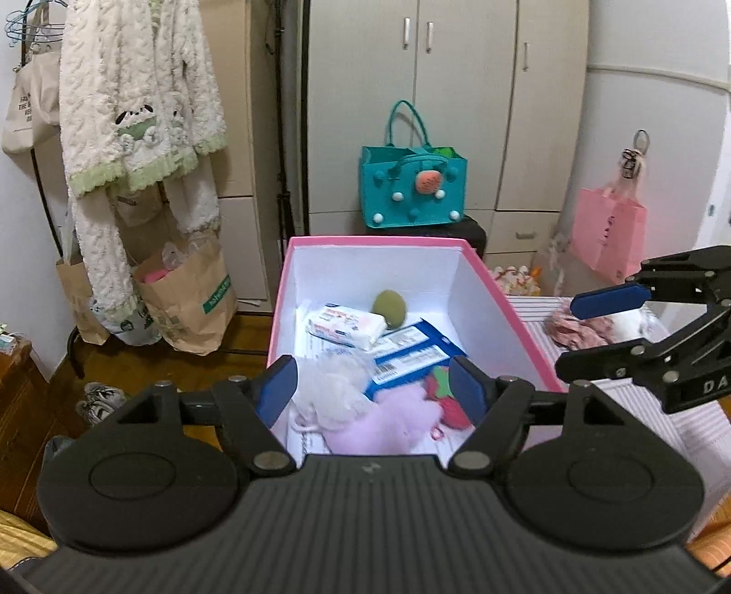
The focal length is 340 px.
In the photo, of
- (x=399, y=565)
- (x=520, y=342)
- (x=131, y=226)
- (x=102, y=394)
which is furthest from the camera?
(x=131, y=226)

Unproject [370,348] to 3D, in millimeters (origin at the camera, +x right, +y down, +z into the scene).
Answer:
(2, 71, 363)

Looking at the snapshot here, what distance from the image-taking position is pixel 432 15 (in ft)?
2.570

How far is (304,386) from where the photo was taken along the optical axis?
26.6 centimetres

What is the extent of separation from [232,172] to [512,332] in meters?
1.077

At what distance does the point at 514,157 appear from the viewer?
42.98 inches

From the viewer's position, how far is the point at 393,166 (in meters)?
0.844

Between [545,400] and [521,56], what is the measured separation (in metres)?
1.218

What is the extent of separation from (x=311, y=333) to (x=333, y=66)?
0.815m

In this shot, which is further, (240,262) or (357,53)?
(240,262)

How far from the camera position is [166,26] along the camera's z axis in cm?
57.0

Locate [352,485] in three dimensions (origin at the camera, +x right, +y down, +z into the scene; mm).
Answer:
(-3, 35, 51)

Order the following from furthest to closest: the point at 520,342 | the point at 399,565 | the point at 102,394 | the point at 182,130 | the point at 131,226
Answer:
the point at 131,226 → the point at 102,394 → the point at 182,130 → the point at 520,342 → the point at 399,565

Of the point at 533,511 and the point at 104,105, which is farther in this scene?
the point at 104,105

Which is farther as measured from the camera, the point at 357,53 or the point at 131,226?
the point at 131,226

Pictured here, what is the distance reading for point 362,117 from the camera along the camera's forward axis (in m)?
0.940

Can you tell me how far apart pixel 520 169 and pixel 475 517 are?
1289 millimetres

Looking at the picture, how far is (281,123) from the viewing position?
1.125 meters

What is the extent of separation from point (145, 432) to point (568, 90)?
1.416 metres

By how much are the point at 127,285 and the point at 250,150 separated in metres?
0.602

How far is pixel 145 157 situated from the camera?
619mm

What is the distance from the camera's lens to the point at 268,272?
129.9 centimetres

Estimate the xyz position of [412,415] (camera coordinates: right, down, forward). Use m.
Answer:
(0.037, 0.114, 0.275)
